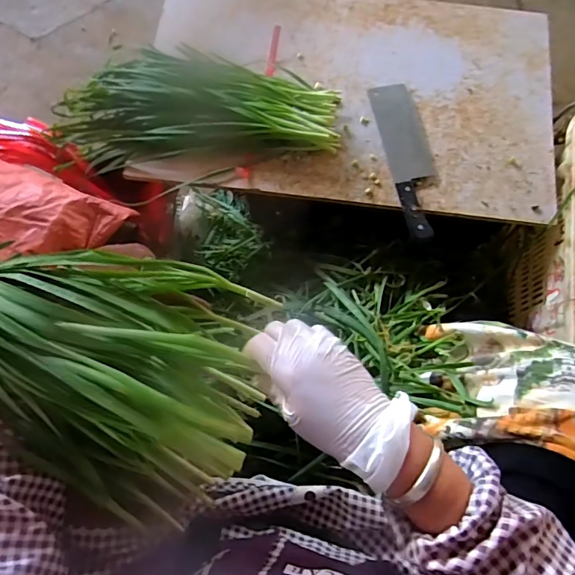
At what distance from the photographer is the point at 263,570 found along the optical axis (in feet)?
1.191

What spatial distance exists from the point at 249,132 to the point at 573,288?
19.77 inches

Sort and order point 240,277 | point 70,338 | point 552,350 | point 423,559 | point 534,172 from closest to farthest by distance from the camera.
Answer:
1. point 423,559
2. point 70,338
3. point 552,350
4. point 534,172
5. point 240,277

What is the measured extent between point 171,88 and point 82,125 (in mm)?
180

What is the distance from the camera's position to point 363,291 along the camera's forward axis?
2.322 ft

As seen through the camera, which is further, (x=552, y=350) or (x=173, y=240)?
(x=173, y=240)

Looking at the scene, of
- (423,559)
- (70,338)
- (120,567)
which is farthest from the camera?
(120,567)

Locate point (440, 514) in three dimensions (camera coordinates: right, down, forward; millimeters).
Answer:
(107, 158, 314)

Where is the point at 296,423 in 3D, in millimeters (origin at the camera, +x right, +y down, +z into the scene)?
(6, 101, 338)

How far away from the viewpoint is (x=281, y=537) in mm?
431

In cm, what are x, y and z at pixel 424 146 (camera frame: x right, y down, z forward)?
(21.6, -22.2, 71.4)

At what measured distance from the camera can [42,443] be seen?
381 mm

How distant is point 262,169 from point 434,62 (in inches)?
13.69

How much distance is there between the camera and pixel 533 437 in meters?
0.447

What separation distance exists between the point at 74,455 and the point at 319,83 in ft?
2.108

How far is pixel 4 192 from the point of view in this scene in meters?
0.556

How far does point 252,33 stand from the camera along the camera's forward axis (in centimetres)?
74.5

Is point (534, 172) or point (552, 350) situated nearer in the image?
point (552, 350)

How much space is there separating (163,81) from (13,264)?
0.447 metres

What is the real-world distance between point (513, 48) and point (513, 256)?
351 millimetres

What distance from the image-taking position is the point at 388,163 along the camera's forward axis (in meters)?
0.708

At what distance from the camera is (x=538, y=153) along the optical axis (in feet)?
2.325

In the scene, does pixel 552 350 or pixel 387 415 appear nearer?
pixel 387 415
